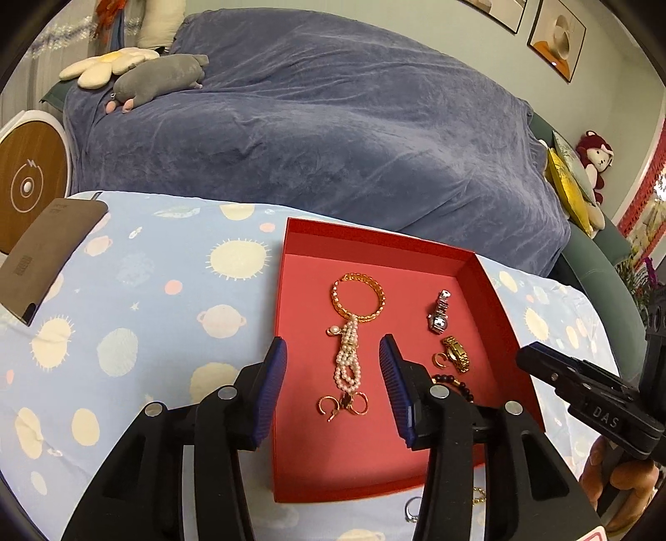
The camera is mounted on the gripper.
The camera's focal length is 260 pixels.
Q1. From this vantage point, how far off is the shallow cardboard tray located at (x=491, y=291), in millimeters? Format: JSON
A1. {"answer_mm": 263}

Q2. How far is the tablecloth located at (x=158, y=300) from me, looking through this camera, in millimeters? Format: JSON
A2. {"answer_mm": 204}

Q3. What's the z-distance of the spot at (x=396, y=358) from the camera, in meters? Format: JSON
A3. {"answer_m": 0.10}

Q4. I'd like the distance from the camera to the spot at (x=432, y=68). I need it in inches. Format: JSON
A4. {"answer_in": 33}

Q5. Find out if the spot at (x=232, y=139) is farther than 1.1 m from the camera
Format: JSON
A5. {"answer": false}

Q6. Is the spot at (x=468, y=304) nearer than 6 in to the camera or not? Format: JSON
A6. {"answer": false}

